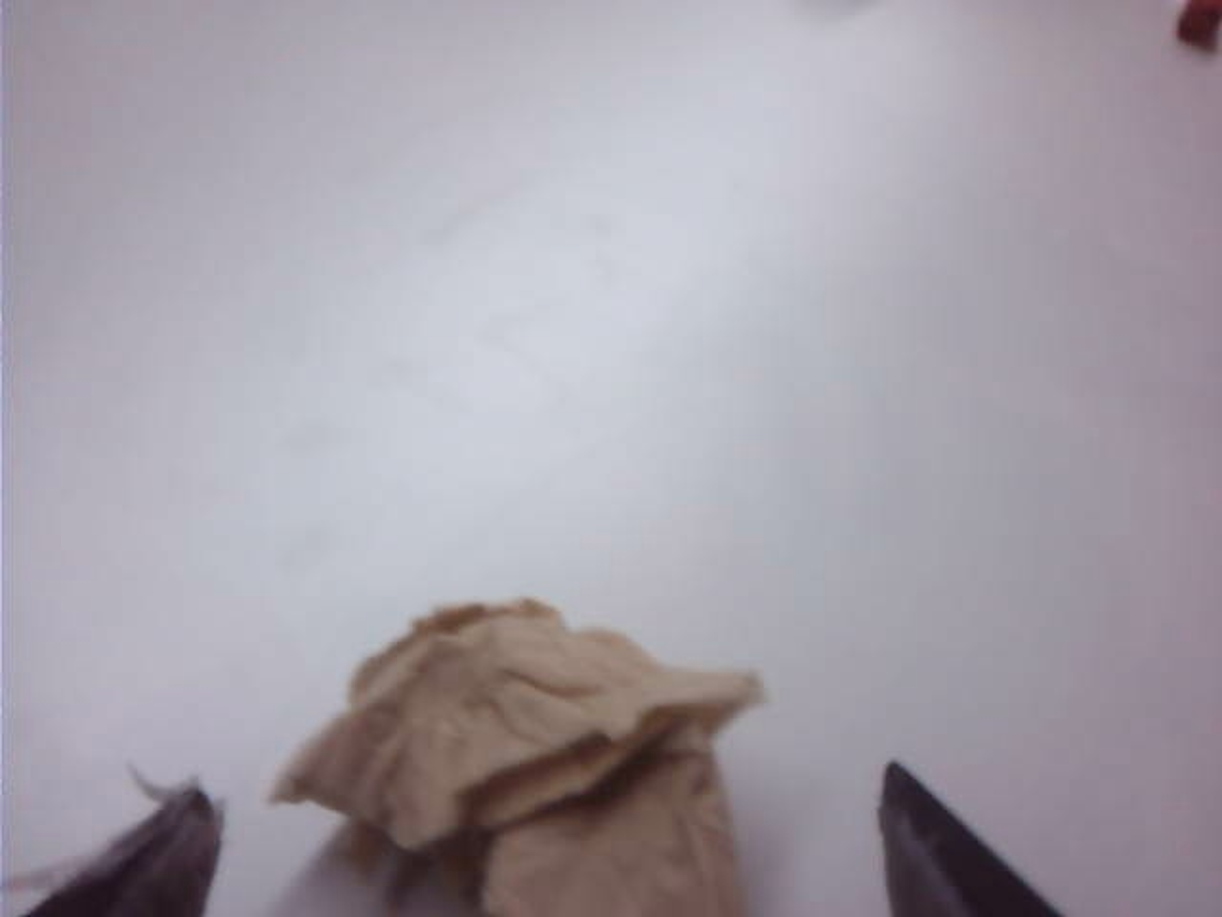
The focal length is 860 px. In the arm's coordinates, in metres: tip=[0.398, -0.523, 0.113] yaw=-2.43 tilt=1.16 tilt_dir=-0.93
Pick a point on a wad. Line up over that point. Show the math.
Wad: pixel (535, 736)
Where the gripper would land: (519, 864)
Gap right in the picture ≈ 0.000 m
Gap up in the picture ≈ 0.016 m
Picture right, in the arm's axes = (cos(yaw), sin(yaw)) = (cos(-2.43), sin(-2.43)) = (-0.757, -0.653)
Picture up, in the arm's axes = (-sin(yaw), cos(yaw)) = (0.653, -0.757)
Move = gap right × picture right + gap up × picture up = 0.000 × (-0.757, -0.653) + 0.016 × (0.653, -0.757) = (0.010, -0.012) m
Target = tip + move = (0.398, -0.523) + (0.010, -0.012) = (0.408, -0.535) m
Distance to move = √(0.010² + (-0.012)²) = 0.016 m
Lined up before moving (within 0.02 m)? 0.016 < 0.02, so yes
